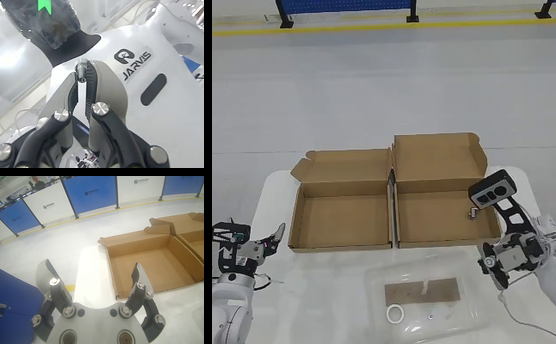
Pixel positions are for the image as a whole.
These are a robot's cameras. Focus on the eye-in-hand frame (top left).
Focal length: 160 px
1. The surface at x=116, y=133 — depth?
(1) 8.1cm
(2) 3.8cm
1
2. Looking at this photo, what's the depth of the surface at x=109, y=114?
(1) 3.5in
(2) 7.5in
1
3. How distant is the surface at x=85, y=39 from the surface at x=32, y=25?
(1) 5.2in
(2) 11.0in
1
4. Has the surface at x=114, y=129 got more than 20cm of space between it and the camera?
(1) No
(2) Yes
1
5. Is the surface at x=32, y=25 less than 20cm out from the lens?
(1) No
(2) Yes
1
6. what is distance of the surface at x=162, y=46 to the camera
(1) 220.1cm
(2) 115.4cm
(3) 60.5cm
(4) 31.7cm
4
